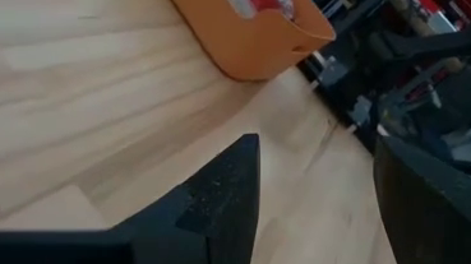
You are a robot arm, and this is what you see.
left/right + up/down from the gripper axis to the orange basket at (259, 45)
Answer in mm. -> Shift 41 mm to the left and 76 mm down.
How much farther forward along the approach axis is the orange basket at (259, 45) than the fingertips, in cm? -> 40.4 cm from the fingertips.
